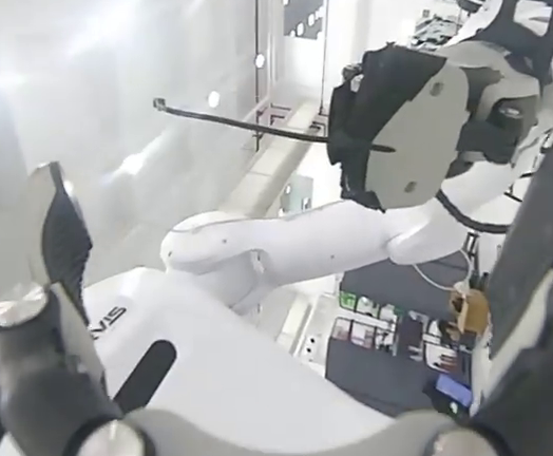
### Along the viewing direction, how far away is the spot at pixel <142, 154> (cm)?
633.0

### Give me the range from the camera to the spot at pixel <184, 270>. (in cm)
59.9

### Which is nearest the camera out of the spot at pixel <254, 290> and the spot at pixel <174, 334>?
spot at pixel <174, 334>

### Please tell me the depth of the spot at pixel <377, 95> as seen from the camera. (in cm)
15.4

### What's the distance from my viewpoint to the spot at pixel <283, 168> (cm)?
787.3

### What depth does the camera see the spot at pixel <58, 56> at (cm)?
489.7

### Estimate the real-world distance between the spot at pixel <174, 334> and the spot at pixel <184, 270>. (in cm)
17.1

